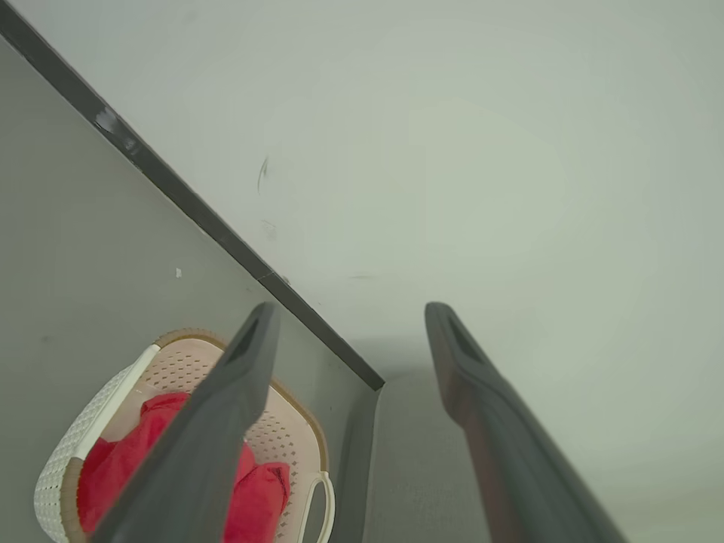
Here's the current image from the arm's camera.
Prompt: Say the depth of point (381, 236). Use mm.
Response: About 626 millimetres.

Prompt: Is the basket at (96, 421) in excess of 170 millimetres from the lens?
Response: Yes

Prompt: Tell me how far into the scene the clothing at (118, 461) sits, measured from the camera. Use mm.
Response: I'd estimate 361 millimetres.

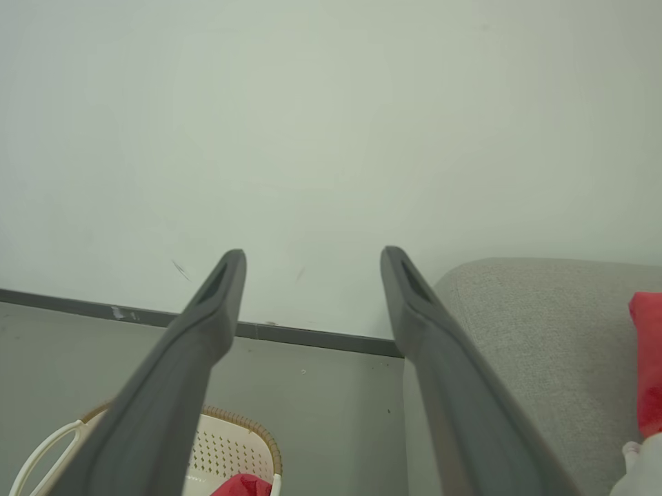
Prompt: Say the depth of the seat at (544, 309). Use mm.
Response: About 344 millimetres.

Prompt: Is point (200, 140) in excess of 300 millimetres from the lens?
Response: Yes

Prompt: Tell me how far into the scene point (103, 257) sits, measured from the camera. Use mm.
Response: I'd estimate 690 millimetres.

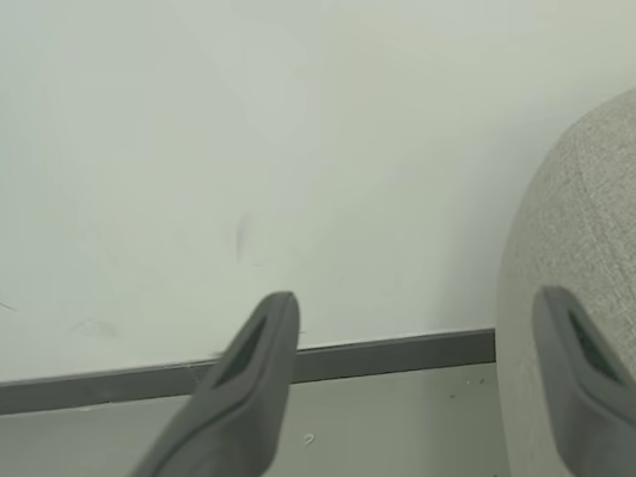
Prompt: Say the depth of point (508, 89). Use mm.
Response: About 390 millimetres.

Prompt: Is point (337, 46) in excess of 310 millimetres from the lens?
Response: Yes

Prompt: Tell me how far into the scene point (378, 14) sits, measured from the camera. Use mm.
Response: I'd estimate 372 millimetres.

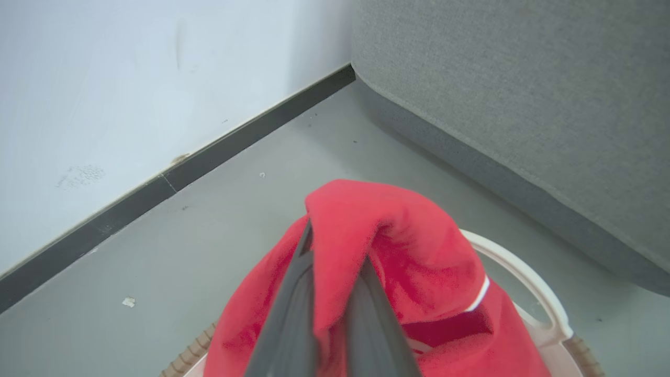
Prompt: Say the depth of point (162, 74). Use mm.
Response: About 294 millimetres.

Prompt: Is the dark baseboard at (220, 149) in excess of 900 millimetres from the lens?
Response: No

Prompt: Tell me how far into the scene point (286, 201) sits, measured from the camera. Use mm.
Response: I'd estimate 404 millimetres.

